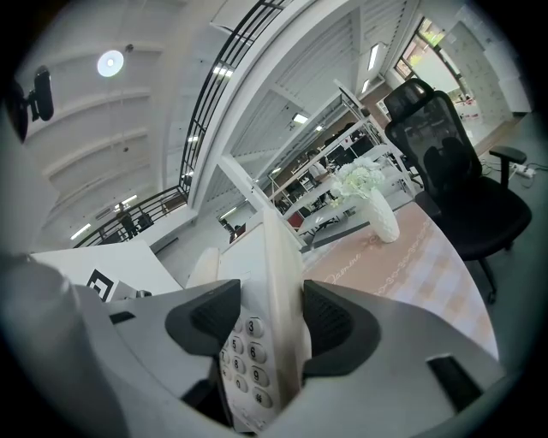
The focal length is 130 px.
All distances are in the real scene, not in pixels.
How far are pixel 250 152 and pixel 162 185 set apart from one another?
184.44 inches

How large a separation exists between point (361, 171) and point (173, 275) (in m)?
5.30

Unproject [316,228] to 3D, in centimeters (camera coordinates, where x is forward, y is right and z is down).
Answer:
(328.4, 117.0, 29.9)

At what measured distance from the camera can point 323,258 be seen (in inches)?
20.66

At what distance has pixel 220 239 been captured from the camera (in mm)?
5112

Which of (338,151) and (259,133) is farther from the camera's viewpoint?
(338,151)

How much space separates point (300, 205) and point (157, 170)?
6301 mm

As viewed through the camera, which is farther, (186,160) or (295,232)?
(186,160)

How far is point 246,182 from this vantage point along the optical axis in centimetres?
226.8

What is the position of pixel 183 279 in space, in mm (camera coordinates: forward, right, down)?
(3712, -3065, 2151)

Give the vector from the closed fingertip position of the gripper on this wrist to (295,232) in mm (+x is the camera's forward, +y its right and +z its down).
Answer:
(2325, 464, 230)

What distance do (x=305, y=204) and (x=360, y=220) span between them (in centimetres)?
100.1

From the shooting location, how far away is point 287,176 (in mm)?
7066

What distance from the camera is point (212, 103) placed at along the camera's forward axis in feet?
6.38

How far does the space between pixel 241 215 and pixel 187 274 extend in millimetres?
3354

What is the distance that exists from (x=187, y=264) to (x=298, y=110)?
5.96 metres

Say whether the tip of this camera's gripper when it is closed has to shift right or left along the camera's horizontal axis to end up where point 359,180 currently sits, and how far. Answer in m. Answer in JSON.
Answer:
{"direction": "right", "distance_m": 0.203}

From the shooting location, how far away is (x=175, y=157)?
5.32m

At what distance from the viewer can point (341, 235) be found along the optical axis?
6.621ft

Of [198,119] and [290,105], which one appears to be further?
[290,105]

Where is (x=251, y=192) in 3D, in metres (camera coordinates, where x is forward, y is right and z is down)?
(2.262, -0.370, -0.457)

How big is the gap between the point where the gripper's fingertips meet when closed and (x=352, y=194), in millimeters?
266

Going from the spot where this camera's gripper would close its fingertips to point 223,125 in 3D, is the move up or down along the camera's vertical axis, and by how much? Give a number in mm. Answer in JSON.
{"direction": "up", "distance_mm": 1593}

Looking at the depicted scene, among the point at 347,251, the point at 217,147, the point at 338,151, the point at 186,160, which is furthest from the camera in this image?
the point at 338,151

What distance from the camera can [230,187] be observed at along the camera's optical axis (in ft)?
16.08

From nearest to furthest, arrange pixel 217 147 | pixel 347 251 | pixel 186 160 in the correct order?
pixel 347 251 < pixel 217 147 < pixel 186 160

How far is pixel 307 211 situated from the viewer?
303.3cm
